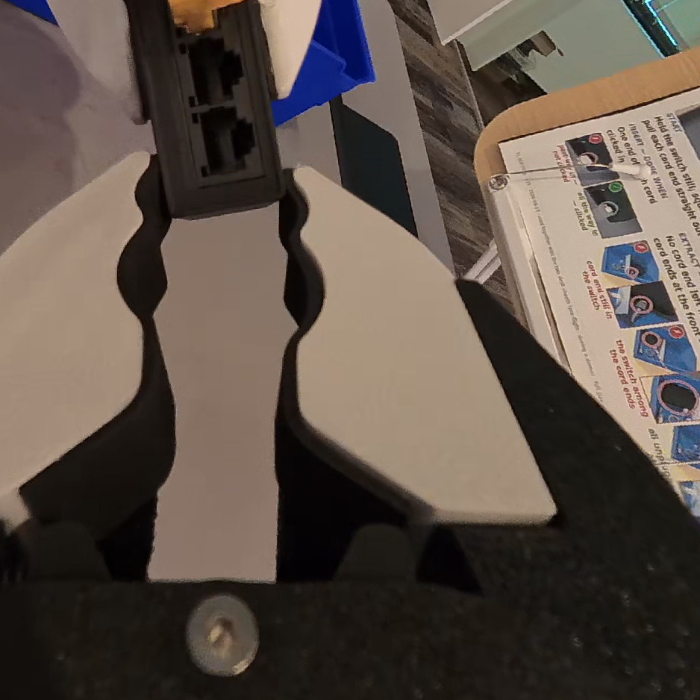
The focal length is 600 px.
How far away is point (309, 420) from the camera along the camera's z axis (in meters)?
0.07

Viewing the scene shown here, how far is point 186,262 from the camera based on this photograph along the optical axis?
37.9 cm

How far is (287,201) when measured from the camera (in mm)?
116

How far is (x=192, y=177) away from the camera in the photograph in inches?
4.28

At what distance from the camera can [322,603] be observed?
5.7 cm

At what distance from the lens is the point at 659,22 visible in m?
4.06

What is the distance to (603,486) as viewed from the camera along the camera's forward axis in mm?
76
